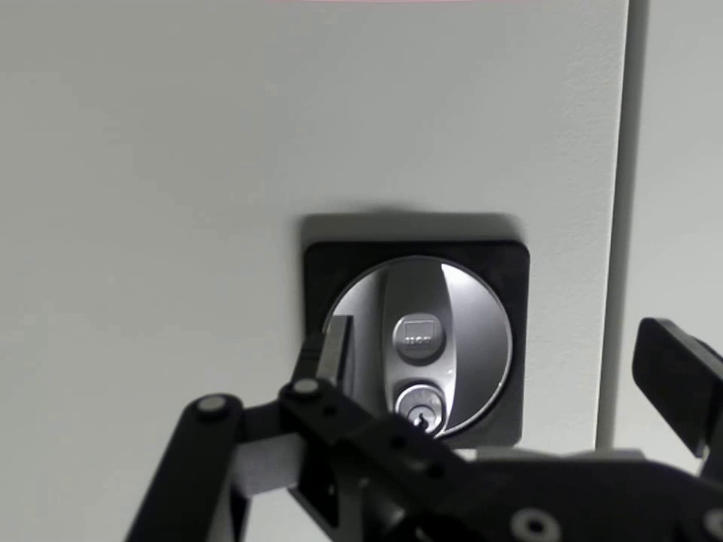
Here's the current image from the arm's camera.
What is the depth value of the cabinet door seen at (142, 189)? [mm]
The camera is 194 millimetres from the cabinet door seen at (142, 189).
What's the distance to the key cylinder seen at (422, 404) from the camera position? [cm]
19.0 centimetres.
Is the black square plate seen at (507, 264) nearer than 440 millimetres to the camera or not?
Yes
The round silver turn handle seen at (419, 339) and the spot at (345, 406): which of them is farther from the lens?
The farther one is the round silver turn handle seen at (419, 339).
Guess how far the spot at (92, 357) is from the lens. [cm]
That's 20.7 centimetres.
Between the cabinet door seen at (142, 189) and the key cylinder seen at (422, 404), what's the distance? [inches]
Best guess: 5.1 inches.
